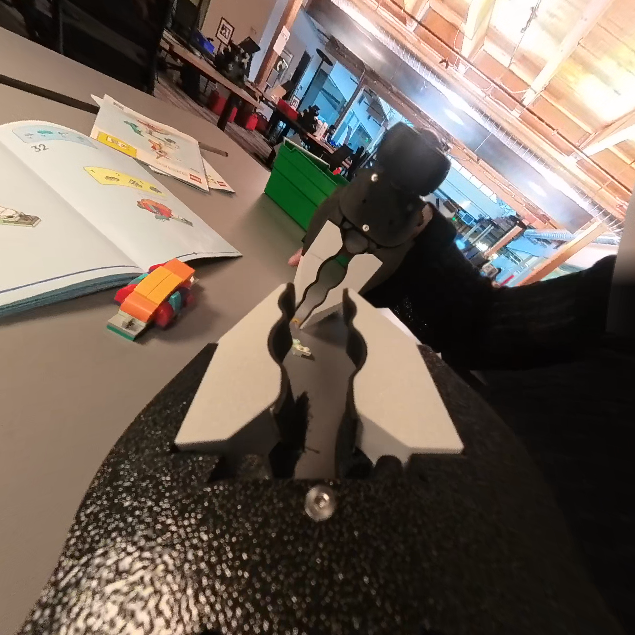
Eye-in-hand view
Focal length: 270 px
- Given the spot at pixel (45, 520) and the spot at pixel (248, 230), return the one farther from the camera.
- the spot at pixel (248, 230)
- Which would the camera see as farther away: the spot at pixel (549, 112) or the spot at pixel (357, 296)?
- the spot at pixel (549, 112)
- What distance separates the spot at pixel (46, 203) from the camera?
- 7 in
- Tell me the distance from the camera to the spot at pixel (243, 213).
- 16 in
